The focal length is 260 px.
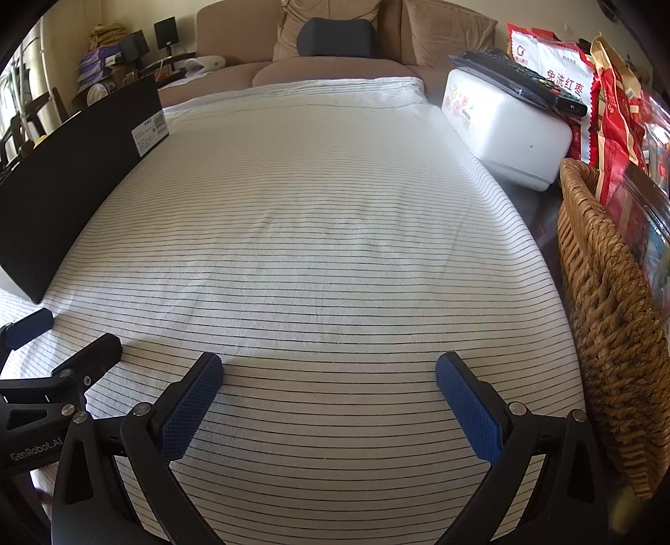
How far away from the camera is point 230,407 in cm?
9.8

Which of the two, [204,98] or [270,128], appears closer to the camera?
[270,128]

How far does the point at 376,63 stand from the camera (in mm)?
760

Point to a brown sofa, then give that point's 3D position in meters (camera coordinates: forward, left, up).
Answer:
(335, 68), at (0.716, -0.019, 0.773)

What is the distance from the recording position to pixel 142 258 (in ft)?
0.50

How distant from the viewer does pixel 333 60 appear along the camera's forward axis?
30.32 inches

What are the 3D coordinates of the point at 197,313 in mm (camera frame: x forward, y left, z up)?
(127, 73, -20)

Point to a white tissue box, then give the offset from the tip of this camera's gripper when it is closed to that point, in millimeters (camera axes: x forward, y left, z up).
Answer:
[502, 130], offset (40, -160, 174)

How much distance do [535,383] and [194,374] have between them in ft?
0.54

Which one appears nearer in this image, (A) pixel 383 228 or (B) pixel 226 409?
(B) pixel 226 409

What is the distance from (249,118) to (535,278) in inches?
15.38

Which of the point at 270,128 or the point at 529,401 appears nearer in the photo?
the point at 529,401

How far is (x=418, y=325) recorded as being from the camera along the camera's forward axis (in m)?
0.12

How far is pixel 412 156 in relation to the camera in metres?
0.23

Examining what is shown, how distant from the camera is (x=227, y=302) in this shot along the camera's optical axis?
0.13 meters

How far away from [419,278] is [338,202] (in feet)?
0.27

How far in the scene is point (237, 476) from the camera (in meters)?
0.08

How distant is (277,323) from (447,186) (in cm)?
18.1

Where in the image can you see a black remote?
[519,79]

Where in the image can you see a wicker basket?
(606, 318)

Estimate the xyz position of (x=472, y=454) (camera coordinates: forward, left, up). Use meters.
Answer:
(0.081, -0.064, -0.079)
